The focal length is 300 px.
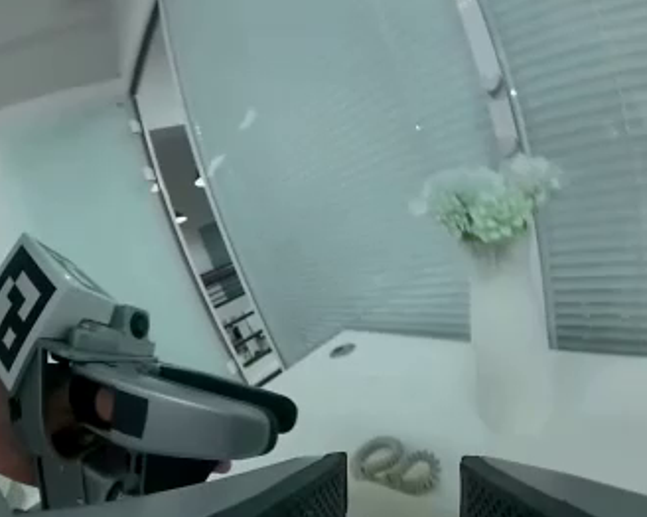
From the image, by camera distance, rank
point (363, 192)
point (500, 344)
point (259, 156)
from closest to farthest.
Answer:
point (500, 344) → point (363, 192) → point (259, 156)

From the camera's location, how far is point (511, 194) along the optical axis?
0.554ft

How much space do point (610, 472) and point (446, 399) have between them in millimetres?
224

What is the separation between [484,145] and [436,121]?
88 mm

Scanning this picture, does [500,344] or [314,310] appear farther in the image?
[314,310]

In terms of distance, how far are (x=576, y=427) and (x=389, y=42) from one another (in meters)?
0.617

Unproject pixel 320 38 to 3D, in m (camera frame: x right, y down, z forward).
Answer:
(-0.026, -0.441, 0.554)

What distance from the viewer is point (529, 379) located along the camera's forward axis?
221 millimetres

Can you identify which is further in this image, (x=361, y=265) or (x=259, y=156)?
(x=259, y=156)

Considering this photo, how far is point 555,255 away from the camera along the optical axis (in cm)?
34.7

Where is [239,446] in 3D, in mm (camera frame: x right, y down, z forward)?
(-38, 76, 111)

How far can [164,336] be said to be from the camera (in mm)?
1706

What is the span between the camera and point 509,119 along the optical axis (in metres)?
0.354

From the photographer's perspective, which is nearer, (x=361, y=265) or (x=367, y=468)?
(x=367, y=468)

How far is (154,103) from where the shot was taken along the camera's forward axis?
1.800 meters

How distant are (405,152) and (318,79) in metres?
0.256

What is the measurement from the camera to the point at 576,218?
0.312 metres

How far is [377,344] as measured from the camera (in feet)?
1.945

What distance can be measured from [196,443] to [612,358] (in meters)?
0.458

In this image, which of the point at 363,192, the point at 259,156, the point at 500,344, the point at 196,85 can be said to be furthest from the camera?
the point at 196,85

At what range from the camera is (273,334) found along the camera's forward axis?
112.5 cm

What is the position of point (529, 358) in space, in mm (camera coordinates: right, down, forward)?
(186, 89, 218)

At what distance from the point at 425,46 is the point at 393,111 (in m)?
0.119
